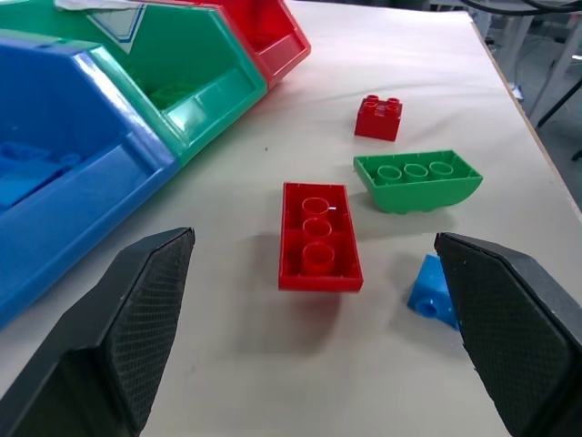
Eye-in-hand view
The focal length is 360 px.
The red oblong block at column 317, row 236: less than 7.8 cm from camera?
nope
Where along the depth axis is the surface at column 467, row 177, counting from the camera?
That's 20 cm.
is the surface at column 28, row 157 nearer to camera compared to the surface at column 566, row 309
nope
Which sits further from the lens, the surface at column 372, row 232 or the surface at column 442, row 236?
The surface at column 372, row 232 is more distant.
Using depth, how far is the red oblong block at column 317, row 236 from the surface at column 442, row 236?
Straight line: 7 cm.
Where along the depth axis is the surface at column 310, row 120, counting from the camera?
Close to 29 cm.
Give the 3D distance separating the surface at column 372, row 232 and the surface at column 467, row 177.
About 6 cm.
